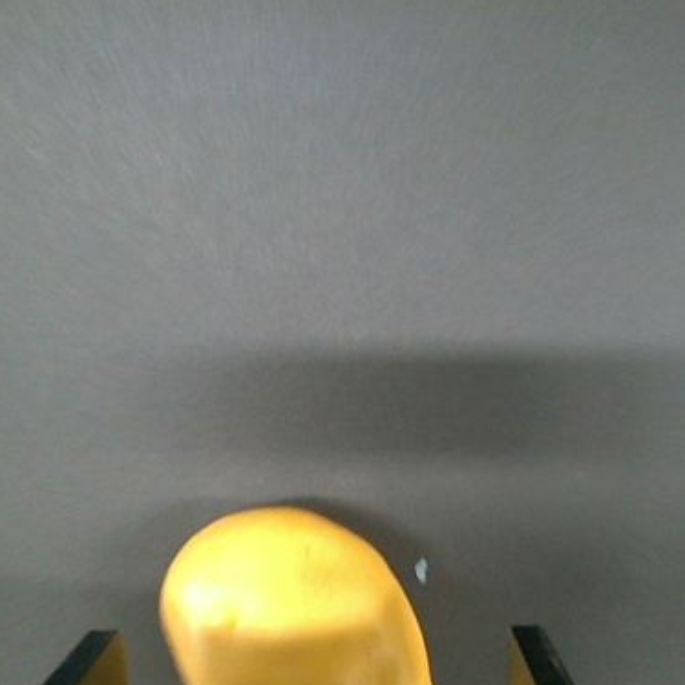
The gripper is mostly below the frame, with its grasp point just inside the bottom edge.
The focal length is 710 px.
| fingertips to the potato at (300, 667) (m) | 0.006 |
